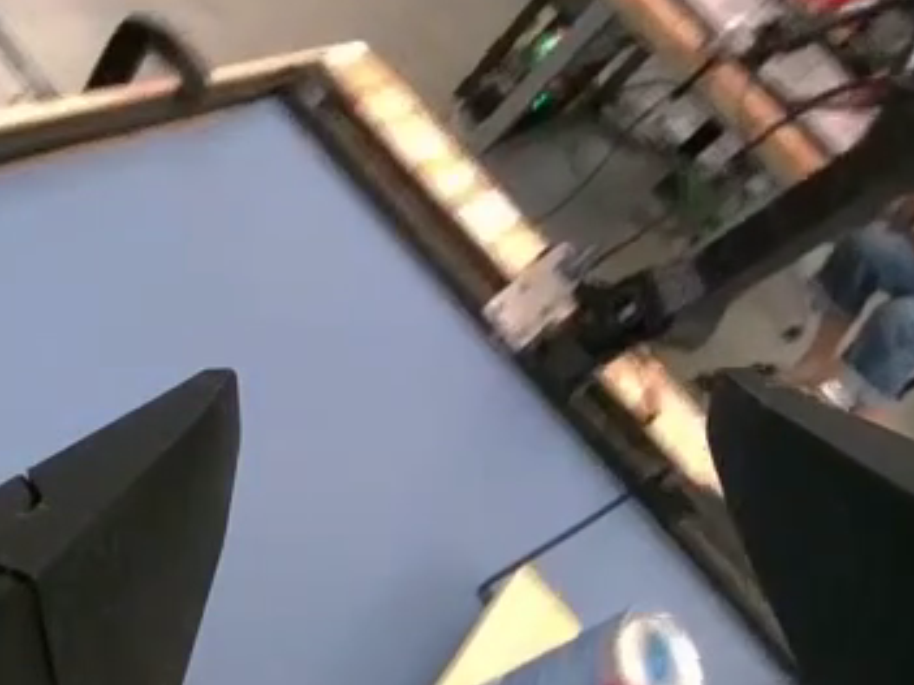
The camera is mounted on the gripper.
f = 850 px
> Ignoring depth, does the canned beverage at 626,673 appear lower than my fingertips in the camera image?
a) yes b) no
a) yes
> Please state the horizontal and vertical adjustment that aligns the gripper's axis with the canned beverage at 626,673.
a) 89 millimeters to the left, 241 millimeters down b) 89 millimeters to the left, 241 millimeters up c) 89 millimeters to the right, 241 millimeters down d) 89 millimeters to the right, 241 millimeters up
c) 89 millimeters to the right, 241 millimeters down
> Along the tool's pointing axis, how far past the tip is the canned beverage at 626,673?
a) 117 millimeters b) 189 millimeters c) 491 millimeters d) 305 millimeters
b) 189 millimeters
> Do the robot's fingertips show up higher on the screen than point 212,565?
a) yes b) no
a) yes
